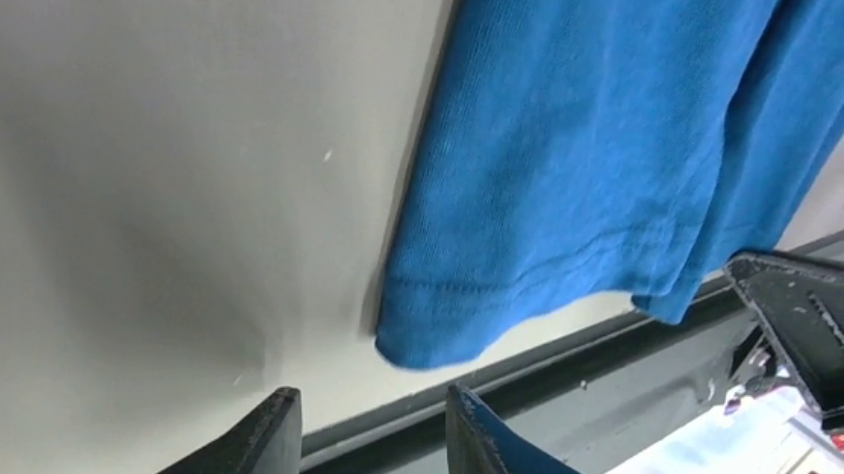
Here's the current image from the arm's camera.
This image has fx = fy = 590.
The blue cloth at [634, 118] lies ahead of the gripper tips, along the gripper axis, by 7.3cm.
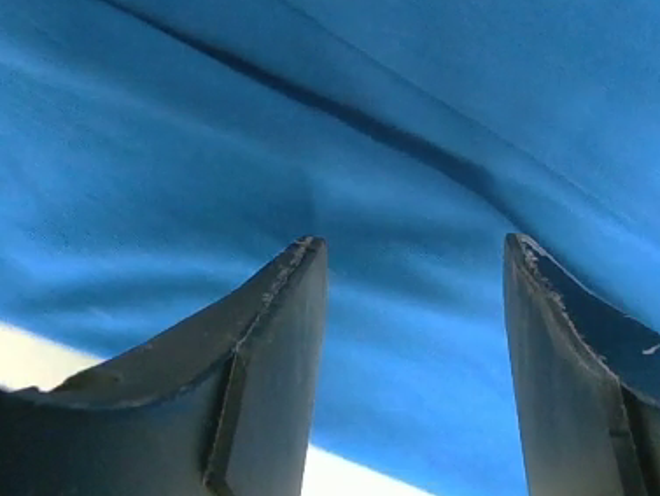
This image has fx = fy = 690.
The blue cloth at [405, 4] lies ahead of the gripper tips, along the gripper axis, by 3.0cm.
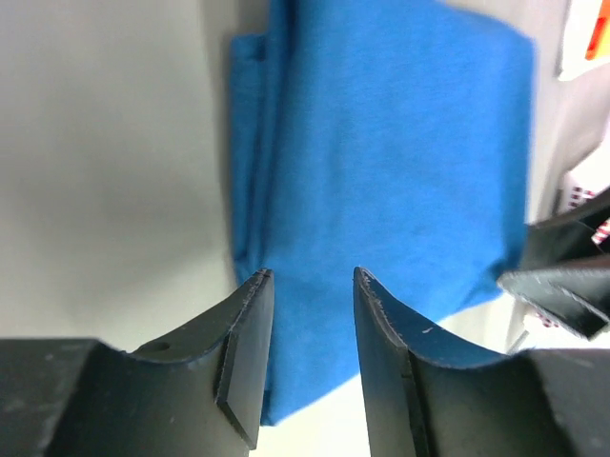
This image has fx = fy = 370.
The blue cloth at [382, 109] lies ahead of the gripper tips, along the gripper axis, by 7.1cm.
